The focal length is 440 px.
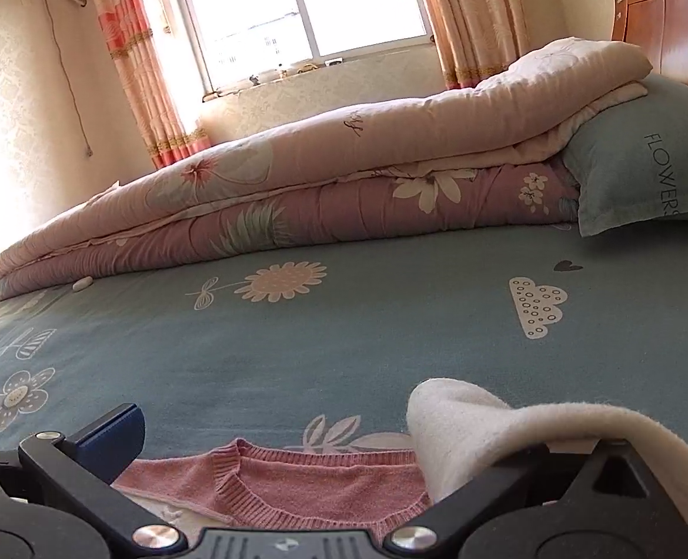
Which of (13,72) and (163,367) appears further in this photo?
(13,72)

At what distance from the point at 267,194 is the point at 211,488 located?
23.74 inches

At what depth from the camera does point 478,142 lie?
27.80 inches

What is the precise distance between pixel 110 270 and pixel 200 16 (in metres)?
2.033

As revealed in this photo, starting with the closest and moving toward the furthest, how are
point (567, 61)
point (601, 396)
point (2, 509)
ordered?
point (2, 509)
point (601, 396)
point (567, 61)

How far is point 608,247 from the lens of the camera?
55.9 centimetres

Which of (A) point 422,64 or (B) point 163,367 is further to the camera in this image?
(A) point 422,64

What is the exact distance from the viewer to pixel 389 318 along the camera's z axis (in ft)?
1.734

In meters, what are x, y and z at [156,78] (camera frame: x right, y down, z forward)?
(-1.014, -1.158, 2.132)

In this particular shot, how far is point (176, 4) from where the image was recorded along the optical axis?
2.131 metres

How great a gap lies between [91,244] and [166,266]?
267mm

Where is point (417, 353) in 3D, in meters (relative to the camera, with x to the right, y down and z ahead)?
(0.078, 0.076, 0.453)

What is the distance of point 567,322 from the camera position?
435 mm

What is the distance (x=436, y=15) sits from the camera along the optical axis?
1807 millimetres

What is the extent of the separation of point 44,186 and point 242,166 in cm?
178.0

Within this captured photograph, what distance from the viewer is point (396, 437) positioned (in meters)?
0.350

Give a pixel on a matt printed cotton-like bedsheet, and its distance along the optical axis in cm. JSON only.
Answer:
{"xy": [361, 335], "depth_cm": 50.9}

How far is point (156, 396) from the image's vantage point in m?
0.470
